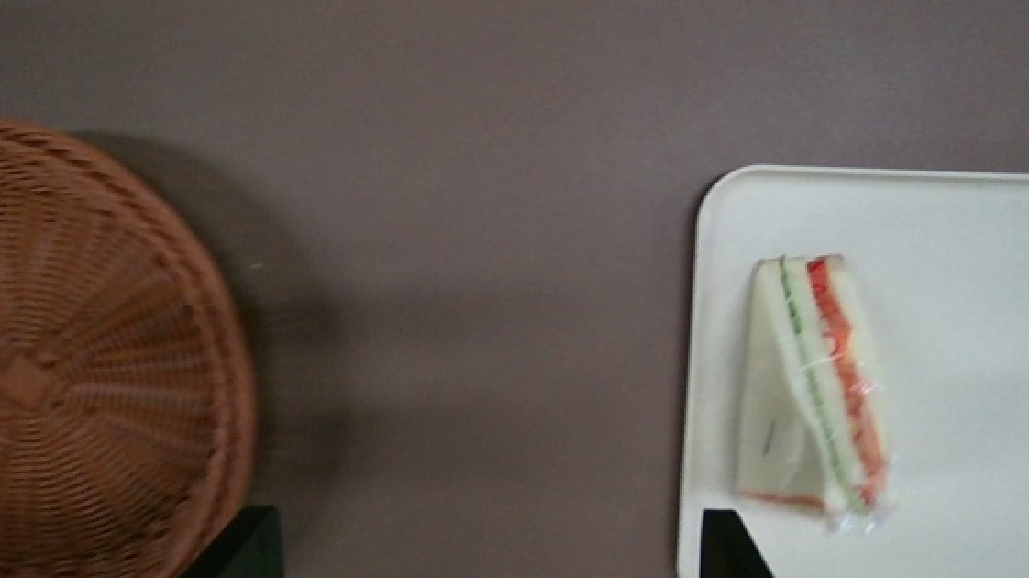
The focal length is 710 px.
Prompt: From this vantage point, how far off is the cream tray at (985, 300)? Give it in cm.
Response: 40.9 cm

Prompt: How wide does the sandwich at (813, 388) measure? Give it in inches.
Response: 2.8 in

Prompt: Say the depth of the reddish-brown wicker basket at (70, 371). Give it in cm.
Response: 41.3 cm

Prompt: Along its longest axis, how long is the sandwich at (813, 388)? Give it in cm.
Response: 14.5 cm

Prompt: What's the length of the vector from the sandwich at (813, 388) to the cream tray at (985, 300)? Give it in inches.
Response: 4.6 in

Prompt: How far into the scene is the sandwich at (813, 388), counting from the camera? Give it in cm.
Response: 39.3 cm

